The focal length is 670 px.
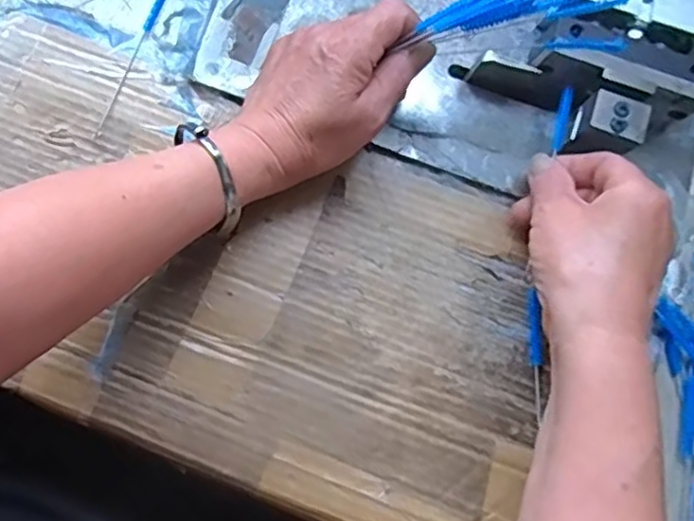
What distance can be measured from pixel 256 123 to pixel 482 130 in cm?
15.3

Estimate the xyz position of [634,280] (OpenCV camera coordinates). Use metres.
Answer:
(0.133, 0.008, 0.354)

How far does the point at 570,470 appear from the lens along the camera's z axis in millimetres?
332

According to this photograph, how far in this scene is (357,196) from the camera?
0.424 meters

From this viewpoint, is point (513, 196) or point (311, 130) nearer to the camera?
point (311, 130)

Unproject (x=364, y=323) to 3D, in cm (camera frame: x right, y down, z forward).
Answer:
(0.8, 3.6, 41.0)

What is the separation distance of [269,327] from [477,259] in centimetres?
13.4

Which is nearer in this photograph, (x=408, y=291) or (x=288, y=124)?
(x=288, y=124)

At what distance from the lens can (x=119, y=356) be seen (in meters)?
0.378

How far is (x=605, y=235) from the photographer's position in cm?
35.7

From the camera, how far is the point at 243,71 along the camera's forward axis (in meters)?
0.422

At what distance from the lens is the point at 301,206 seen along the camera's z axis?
0.418m

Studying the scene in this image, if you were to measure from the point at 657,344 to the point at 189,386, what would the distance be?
275mm

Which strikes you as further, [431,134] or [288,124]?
[431,134]

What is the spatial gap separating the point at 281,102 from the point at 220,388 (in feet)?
0.550

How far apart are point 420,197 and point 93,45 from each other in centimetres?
23.3

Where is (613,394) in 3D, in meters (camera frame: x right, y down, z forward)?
(0.114, 0.058, 0.330)

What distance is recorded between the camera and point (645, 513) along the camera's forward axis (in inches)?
12.68

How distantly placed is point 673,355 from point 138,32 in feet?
1.256

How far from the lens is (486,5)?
1.216ft

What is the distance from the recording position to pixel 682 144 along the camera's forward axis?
1.545ft
